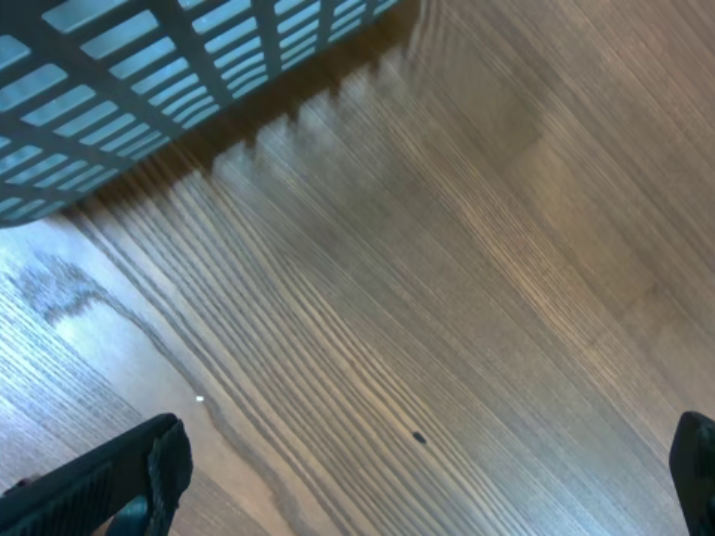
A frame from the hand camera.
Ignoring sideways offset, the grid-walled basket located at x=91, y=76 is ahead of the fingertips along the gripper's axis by 12.2 centimeters.
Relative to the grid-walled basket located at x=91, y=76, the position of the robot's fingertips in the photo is lower.
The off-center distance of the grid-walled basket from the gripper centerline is 12.7 centimeters to the left.
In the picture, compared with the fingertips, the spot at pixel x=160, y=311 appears higher.
